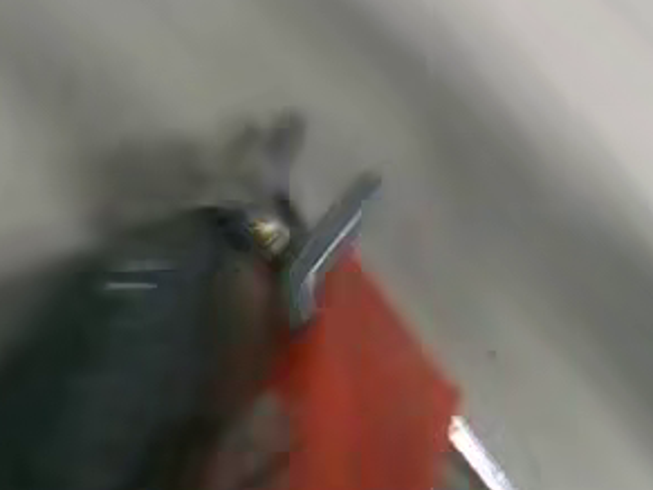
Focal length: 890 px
(1) Okay, how far behind the spot at pixel (313, 322) does the spot at pixel (398, 84) sit? I need it in cm. Round it.
Solution: 5 cm behind.
(2) Find the distance between the spot at pixel (1, 7) and the camera. I need it in cm. Round it.
Solution: Its depth is about 10 cm.
(3) Camera-wise, the spot at pixel (75, 160) or the spot at pixel (330, 16), which is closer?
Solution: The spot at pixel (75, 160) is the nearer one.
